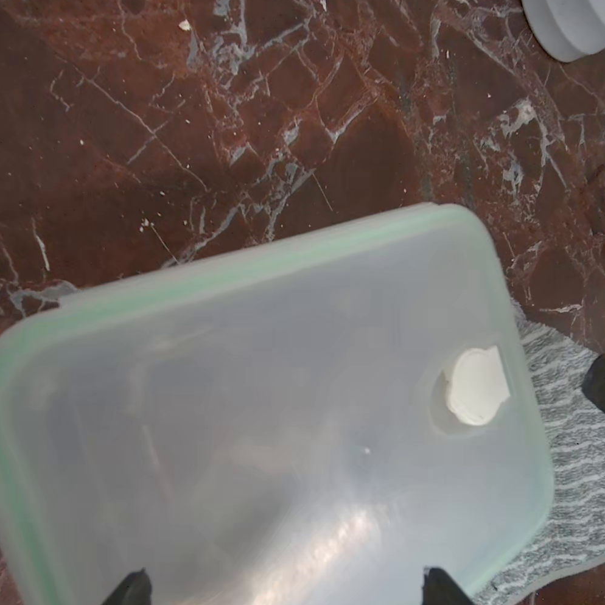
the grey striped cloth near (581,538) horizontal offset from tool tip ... Right: 21.4 centimetres
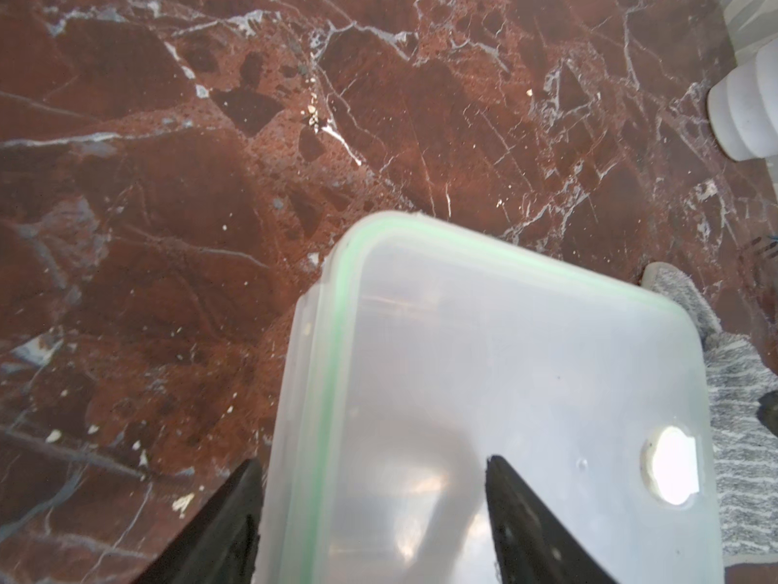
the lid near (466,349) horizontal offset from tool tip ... Right: 2.9 centimetres
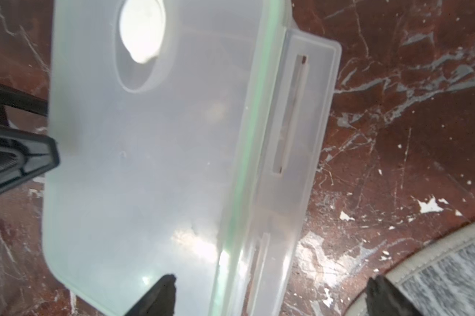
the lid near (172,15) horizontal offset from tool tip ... Left: 4.7 centimetres
